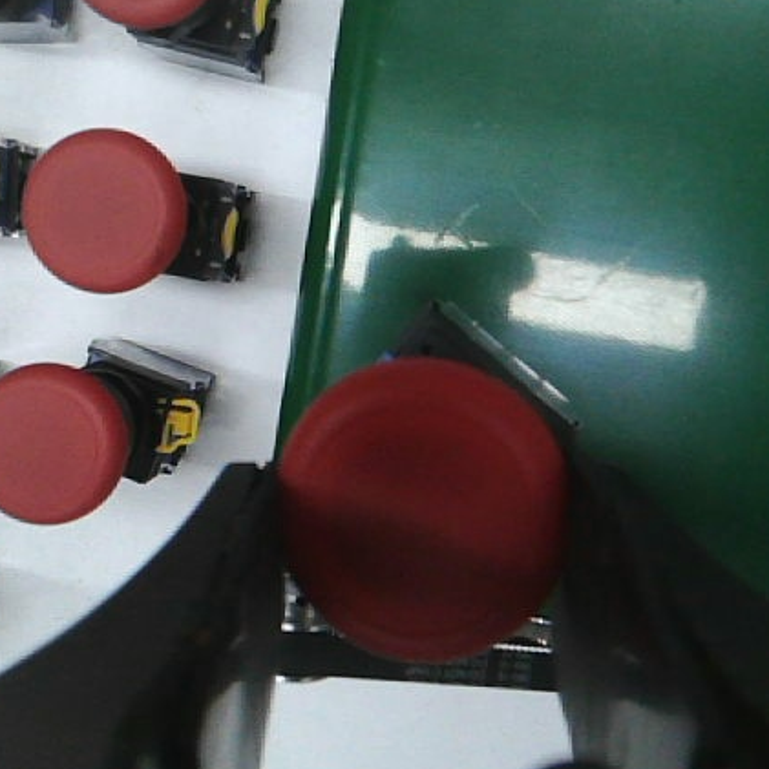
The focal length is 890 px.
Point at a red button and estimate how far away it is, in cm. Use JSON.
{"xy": [424, 484], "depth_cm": 11.5}
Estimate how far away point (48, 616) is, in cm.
29.3
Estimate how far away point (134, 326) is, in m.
0.286
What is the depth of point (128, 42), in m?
0.283
